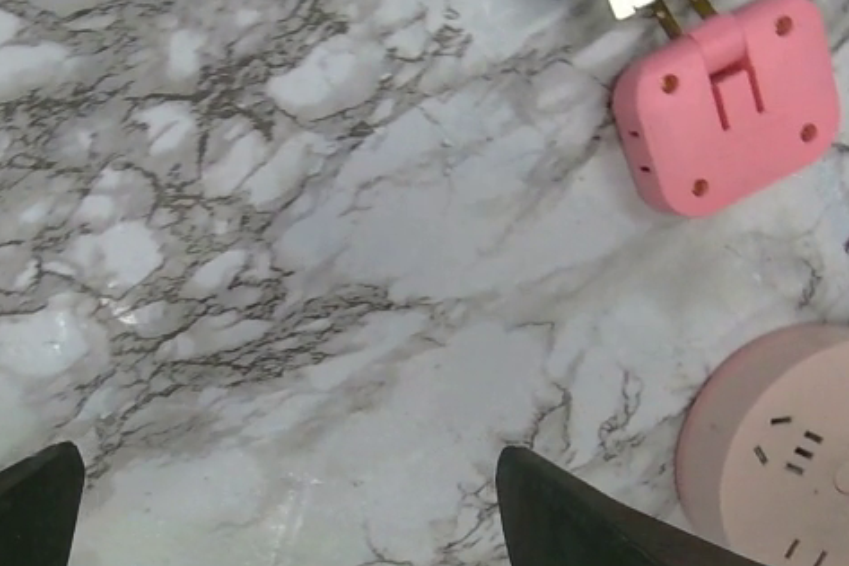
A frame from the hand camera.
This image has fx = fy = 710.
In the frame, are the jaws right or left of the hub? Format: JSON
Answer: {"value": "left"}
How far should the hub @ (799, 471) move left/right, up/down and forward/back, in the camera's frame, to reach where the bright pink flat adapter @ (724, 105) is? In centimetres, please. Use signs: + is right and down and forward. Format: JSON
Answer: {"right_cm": -3.8, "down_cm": -12.2, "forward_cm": -2.0}
